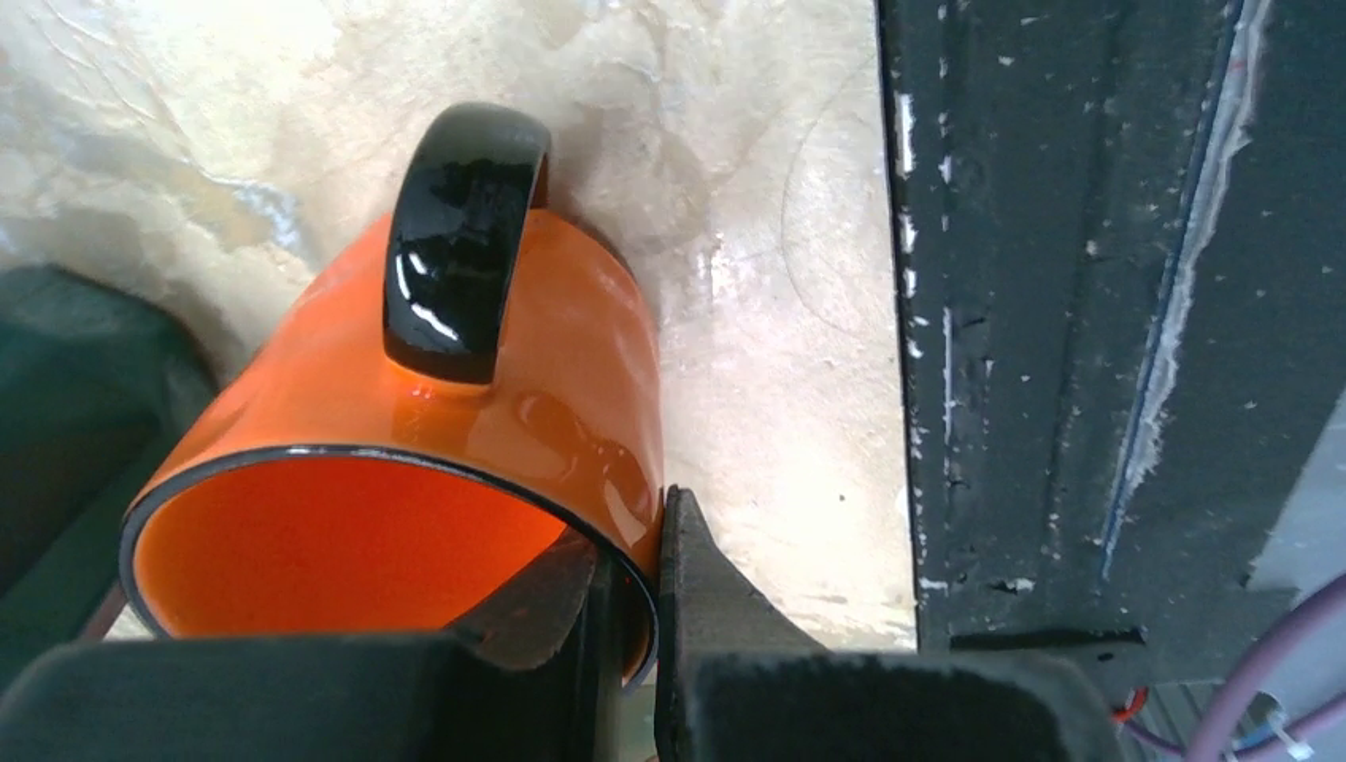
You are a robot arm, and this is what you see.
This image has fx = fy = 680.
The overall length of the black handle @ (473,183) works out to 4.2 cm.
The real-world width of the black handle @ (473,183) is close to 1.7 cm.
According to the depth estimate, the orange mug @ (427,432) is 9.5 cm from the camera.
